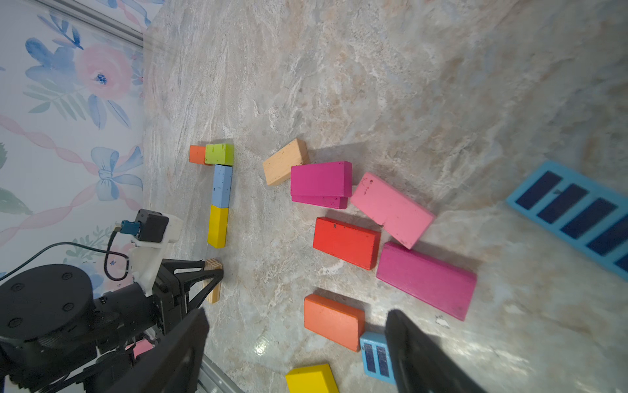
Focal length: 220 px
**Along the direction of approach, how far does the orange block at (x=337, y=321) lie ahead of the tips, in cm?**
Approximately 7.3cm.

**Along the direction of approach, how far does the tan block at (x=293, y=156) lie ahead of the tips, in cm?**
Approximately 17.3cm.

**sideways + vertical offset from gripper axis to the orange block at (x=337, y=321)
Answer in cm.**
It's 3.3cm right and 10.1cm down in the gripper's frame.

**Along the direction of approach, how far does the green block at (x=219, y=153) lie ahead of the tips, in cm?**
Approximately 26.8cm.

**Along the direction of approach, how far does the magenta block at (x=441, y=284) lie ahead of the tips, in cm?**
Approximately 5.0cm.

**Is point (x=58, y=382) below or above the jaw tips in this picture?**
In the picture, point (x=58, y=382) is below the jaw tips.

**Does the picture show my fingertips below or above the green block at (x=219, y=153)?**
The fingertips appear below the green block at (x=219, y=153) in the picture.

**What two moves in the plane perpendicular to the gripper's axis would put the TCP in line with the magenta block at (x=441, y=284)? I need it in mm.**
The gripper should go 98mm right and 32mm down.

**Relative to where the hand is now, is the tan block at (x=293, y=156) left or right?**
I'm going with left.

